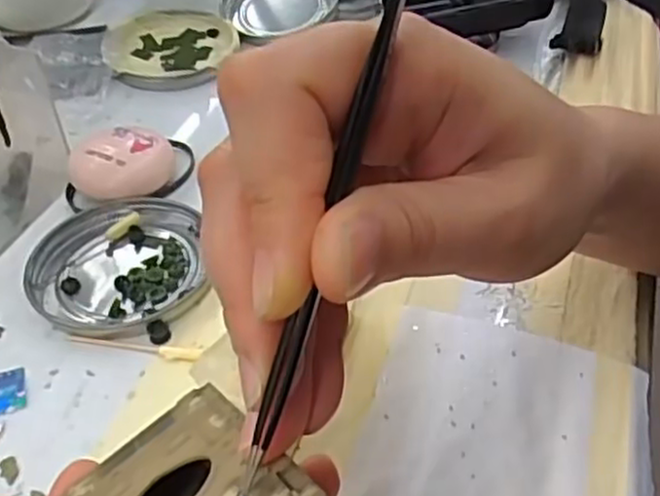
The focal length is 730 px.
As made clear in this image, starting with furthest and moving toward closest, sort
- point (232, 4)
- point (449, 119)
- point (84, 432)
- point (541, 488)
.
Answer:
1. point (232, 4)
2. point (84, 432)
3. point (541, 488)
4. point (449, 119)

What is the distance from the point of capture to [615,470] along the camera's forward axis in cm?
25.9

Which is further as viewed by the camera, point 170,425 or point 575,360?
point 575,360

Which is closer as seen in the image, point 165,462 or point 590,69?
point 165,462

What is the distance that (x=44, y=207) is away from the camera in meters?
0.382

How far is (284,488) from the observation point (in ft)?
0.482

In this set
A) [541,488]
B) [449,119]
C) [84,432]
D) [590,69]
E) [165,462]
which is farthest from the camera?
[590,69]

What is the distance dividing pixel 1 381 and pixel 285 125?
0.227 meters

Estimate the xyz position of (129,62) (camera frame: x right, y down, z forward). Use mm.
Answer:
(-120, -114, 468)

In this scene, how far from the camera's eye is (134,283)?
336 mm

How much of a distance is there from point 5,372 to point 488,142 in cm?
23.3

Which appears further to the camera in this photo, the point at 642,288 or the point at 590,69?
the point at 590,69

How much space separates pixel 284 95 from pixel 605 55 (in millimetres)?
375

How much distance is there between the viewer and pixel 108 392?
0.987 feet

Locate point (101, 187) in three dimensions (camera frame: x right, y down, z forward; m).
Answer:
(-0.107, -0.029, 0.367)

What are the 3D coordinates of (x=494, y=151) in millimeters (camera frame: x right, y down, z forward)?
(38, -22, 162)

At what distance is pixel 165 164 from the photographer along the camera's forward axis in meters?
0.381

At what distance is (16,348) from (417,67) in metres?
0.236

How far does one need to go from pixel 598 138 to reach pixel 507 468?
131 mm

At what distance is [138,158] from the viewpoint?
0.370 m

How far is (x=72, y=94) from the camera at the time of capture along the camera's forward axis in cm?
44.2

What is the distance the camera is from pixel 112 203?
36.7cm

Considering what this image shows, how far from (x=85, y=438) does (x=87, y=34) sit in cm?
28.3
